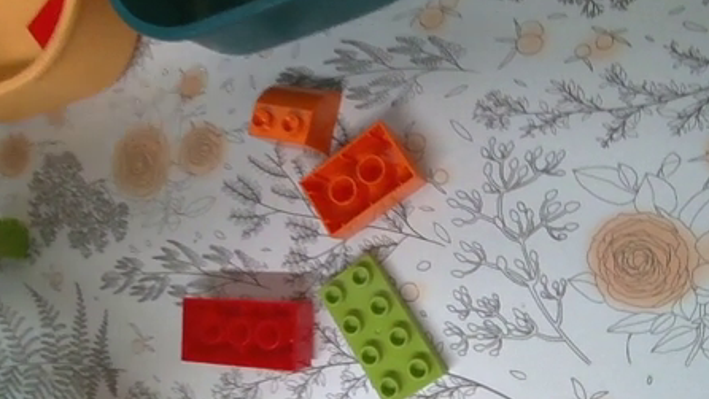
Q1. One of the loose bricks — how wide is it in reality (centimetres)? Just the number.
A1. 3.3

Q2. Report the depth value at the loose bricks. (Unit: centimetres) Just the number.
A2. 28.0

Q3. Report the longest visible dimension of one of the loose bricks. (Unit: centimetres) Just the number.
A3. 6.4

